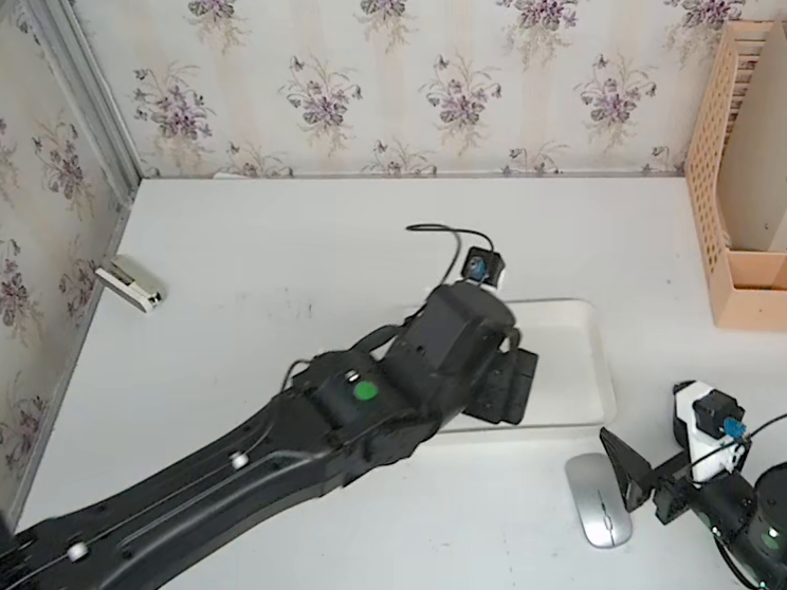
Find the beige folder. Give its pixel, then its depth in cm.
(779, 139), 101.8 cm
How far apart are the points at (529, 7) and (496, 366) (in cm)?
58.7
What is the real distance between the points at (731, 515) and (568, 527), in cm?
23.8
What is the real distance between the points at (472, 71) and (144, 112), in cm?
50.4
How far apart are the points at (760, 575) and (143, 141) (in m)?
1.044
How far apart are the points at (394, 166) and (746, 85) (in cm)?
55.0
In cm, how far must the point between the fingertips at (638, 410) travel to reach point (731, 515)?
14.0
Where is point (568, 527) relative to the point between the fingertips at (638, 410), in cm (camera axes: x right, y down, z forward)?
-6.2, 14.9, 8.4
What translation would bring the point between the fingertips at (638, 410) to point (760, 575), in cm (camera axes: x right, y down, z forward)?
7.8, 11.5, -12.8
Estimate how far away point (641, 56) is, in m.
1.120
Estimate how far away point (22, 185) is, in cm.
99.3
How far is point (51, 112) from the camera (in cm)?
106.0
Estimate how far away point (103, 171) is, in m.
1.197
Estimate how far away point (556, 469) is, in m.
0.922
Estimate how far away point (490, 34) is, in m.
1.092
